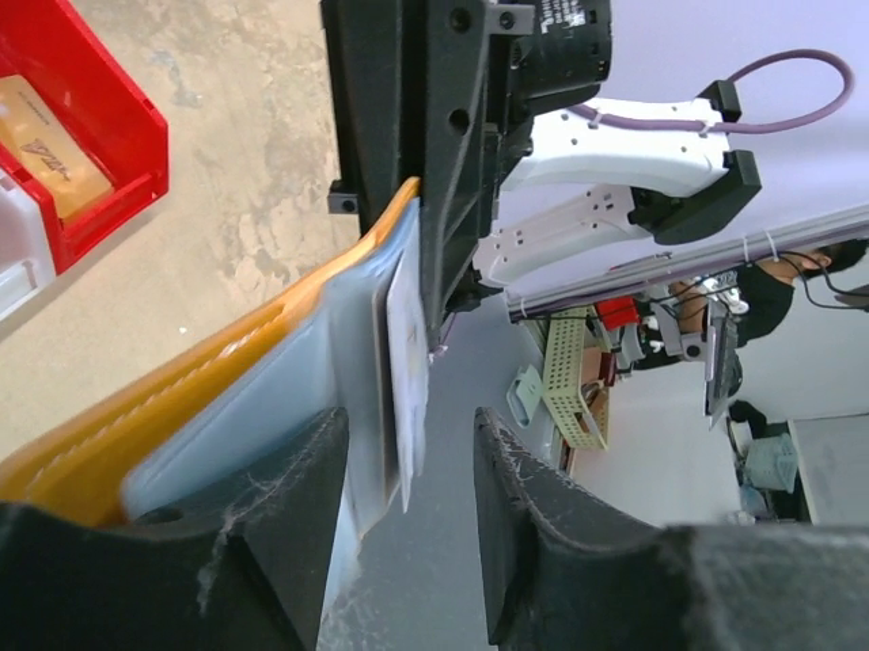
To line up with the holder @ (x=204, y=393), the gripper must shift left.
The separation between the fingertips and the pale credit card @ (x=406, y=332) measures 2.5 centimeters.
